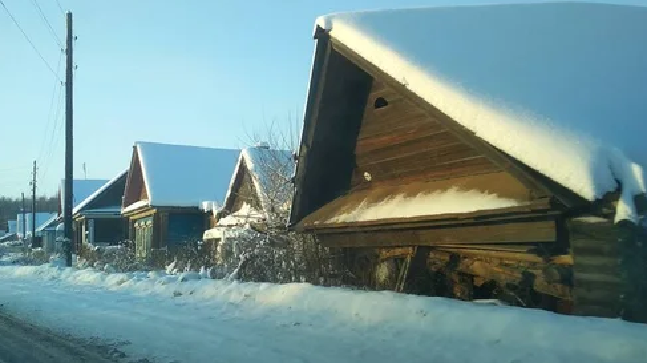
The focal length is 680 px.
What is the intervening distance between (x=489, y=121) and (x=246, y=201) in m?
13.1

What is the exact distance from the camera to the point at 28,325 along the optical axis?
1085 cm

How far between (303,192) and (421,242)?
3.46 m

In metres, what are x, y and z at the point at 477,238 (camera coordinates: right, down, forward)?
(2.09, 0.77, 9.22)

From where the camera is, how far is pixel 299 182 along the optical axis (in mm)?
13125

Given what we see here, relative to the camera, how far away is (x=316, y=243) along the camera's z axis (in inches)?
540

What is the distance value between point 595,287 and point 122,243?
1016 inches

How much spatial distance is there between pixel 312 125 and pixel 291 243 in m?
3.91

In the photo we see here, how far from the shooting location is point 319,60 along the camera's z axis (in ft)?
38.1

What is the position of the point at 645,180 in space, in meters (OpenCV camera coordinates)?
(3.09, -0.01, 6.53)

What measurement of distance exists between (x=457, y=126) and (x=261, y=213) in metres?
9.79

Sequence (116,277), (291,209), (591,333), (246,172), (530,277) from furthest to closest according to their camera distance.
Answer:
(246,172) → (116,277) → (291,209) → (530,277) → (591,333)

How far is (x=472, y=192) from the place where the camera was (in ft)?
30.4

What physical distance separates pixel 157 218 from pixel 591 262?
26.6 m

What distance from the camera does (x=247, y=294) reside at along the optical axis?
449 inches

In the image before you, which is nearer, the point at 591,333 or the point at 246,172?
the point at 591,333

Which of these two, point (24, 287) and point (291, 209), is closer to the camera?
point (291, 209)

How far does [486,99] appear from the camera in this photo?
820 cm

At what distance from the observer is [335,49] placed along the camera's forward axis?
1112 cm

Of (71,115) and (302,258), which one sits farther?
(71,115)

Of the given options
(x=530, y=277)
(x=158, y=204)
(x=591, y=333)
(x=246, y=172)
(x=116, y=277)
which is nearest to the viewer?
(x=591, y=333)

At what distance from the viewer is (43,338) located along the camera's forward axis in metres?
9.39

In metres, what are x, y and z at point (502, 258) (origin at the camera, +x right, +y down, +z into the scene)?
(2.43, 1.04, 9.21)
